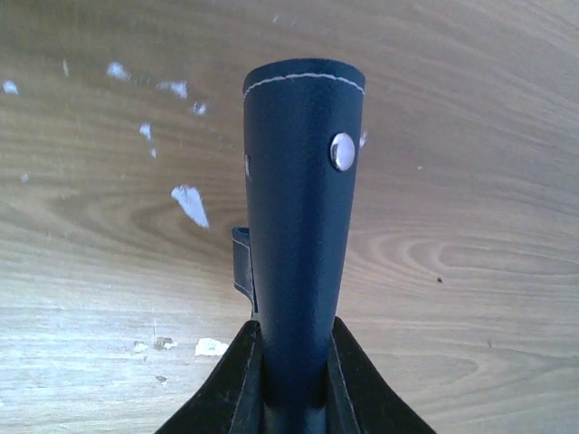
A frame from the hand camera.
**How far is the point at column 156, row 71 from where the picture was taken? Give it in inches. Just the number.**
6.0

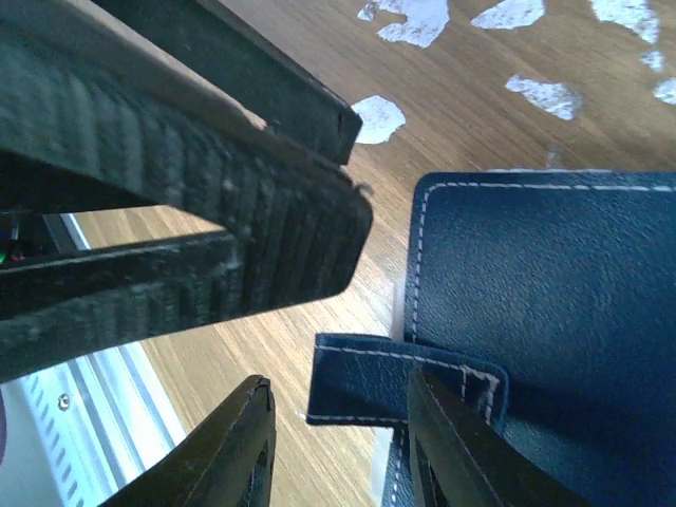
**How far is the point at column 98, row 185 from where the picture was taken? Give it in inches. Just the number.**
3.2

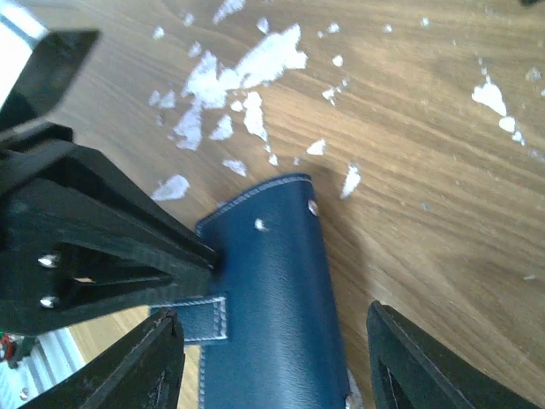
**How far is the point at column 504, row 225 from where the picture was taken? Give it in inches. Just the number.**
4.5

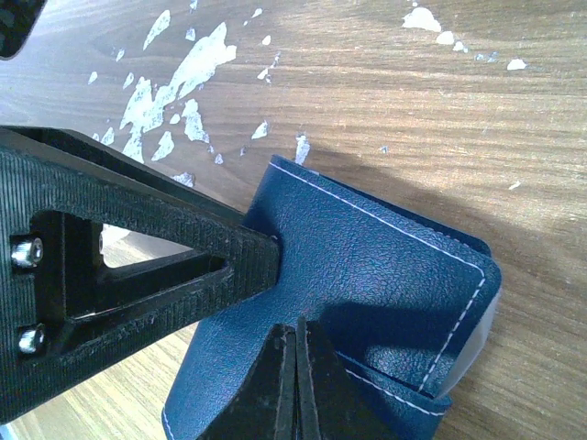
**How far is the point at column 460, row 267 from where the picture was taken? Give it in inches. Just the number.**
3.3

